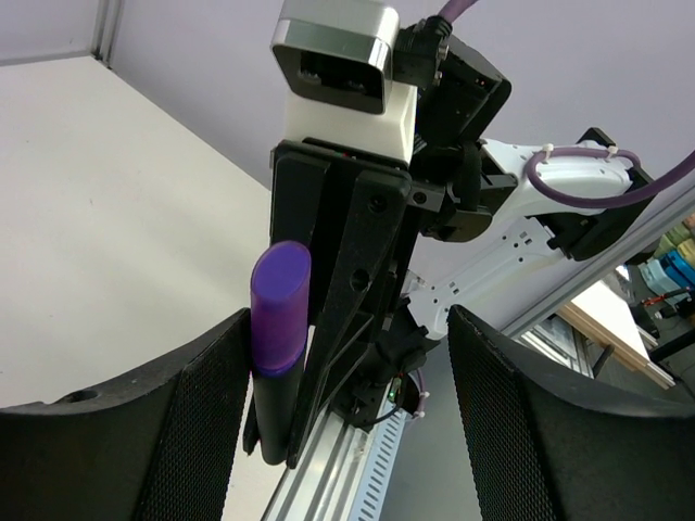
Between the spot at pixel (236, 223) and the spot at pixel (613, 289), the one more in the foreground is the spot at pixel (236, 223).
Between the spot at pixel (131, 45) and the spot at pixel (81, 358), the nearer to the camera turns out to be the spot at pixel (81, 358).
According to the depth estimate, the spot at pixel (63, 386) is 17 in from the camera.
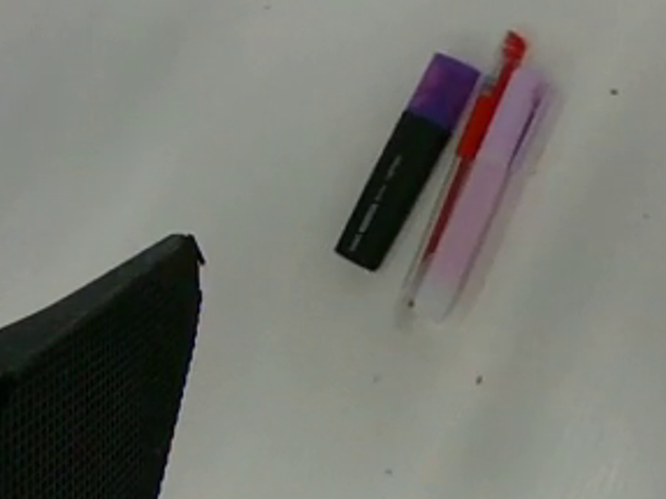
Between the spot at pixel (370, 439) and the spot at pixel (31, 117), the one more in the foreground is the spot at pixel (370, 439).
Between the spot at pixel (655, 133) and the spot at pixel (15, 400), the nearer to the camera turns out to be the spot at pixel (15, 400).
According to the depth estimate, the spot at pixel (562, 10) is 16 in from the camera.
